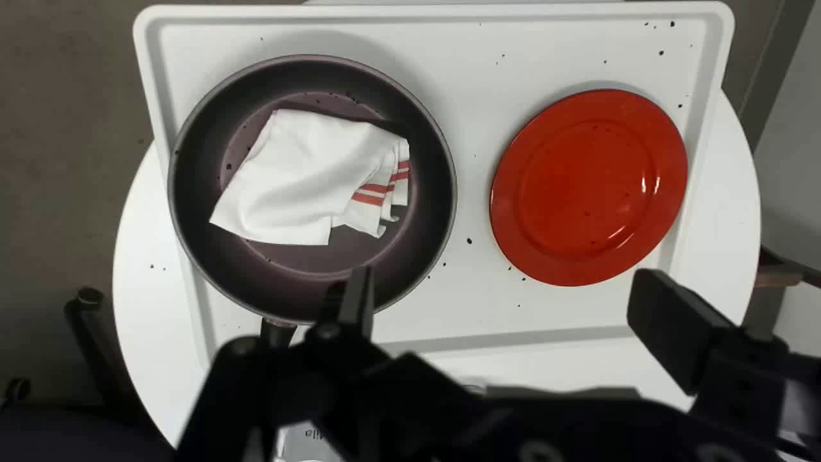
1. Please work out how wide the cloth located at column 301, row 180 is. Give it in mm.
~193 millimetres
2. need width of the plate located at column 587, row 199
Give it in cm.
~25.9 centimetres
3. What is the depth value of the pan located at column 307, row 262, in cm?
~59.5 centimetres
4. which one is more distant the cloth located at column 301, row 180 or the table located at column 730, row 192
the table
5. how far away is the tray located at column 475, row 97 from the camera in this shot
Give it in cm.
~55.2 centimetres
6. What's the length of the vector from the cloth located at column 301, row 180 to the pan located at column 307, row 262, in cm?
~11.2 centimetres
